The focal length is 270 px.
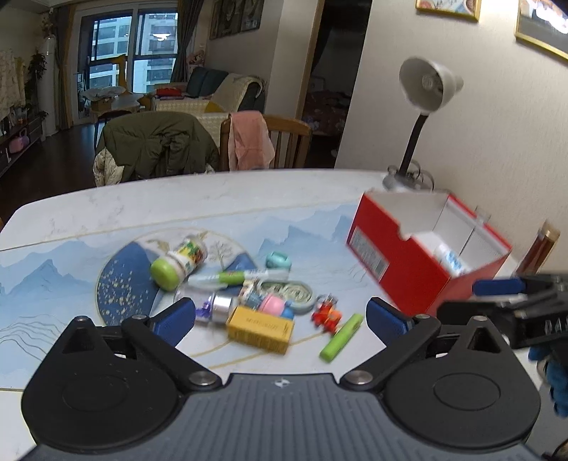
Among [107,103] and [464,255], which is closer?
[464,255]

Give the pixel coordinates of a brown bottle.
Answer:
[541,248]

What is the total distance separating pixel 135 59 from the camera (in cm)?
322.0

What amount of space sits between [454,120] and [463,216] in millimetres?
486

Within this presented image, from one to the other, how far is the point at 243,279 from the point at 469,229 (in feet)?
1.59

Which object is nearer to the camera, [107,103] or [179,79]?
[107,103]

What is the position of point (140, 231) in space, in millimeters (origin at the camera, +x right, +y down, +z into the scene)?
(-247, -10, 421)

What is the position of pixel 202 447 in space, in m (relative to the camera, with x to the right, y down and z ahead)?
(-0.015, 0.040, 0.037)

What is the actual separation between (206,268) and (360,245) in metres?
0.26

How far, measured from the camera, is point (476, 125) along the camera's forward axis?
0.66m

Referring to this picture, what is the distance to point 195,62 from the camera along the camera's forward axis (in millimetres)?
3597

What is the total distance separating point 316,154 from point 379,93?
223.2cm

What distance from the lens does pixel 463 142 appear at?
2.370 ft

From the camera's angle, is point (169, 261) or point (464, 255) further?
point (464, 255)

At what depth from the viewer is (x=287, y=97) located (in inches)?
79.28

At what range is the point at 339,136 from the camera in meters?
3.54

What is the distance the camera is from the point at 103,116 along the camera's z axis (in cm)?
235.5

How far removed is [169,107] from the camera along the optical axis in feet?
7.05
